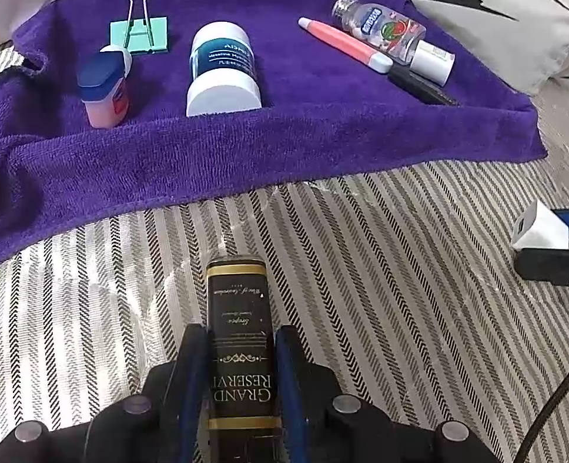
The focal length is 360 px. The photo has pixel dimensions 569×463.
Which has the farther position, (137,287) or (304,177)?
(304,177)

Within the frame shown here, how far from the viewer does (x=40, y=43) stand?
0.16 meters

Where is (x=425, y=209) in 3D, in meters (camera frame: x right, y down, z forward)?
(0.075, -0.012, 0.181)

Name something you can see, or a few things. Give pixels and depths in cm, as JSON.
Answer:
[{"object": "dark bottle", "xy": [243, 359], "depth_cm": 11.1}]

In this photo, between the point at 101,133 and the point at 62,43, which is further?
the point at 62,43

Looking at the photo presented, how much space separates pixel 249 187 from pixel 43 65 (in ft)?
0.44

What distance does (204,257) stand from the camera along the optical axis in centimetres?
14.3

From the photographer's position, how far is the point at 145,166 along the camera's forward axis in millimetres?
135

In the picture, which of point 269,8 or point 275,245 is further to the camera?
point 269,8

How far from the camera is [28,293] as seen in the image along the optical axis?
11.7 centimetres

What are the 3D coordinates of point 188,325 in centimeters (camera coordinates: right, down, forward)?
(-3.2, 3.2, 11.7)

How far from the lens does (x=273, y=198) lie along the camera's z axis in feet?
0.55

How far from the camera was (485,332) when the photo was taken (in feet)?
0.47

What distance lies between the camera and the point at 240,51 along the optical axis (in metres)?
0.17

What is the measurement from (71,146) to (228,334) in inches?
3.60

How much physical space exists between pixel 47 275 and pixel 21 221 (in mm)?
27

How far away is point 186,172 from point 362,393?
11.1 cm

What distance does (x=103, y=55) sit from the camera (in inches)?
6.06
